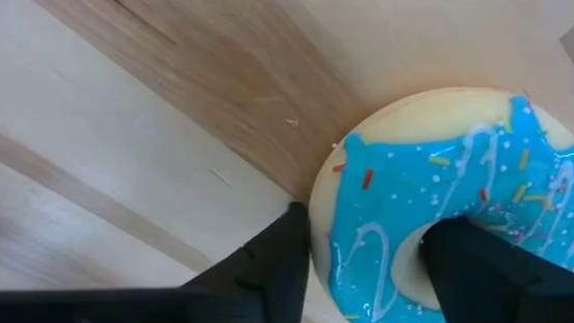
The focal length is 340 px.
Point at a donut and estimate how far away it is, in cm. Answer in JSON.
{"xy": [461, 152], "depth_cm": 8.1}
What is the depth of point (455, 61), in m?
0.097
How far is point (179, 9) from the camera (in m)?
0.082
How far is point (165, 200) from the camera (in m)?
0.104
